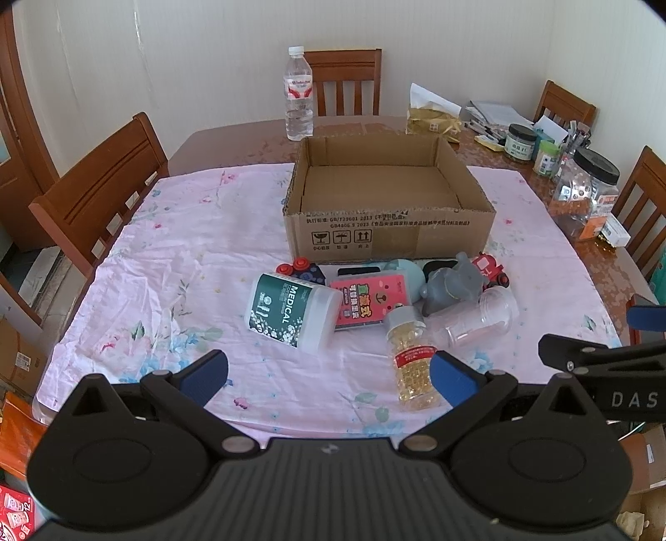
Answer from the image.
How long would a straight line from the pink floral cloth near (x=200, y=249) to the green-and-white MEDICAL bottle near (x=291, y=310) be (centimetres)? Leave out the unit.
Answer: 20.8
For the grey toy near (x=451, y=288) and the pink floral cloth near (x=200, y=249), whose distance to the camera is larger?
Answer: pink floral cloth
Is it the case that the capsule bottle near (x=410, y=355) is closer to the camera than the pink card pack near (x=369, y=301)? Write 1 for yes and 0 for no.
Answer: 1
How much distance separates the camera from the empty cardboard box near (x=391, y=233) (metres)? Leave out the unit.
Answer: 0.347
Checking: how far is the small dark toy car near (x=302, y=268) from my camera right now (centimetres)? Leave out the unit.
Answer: 34.5
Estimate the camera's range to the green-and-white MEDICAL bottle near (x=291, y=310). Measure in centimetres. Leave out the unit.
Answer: 27.9
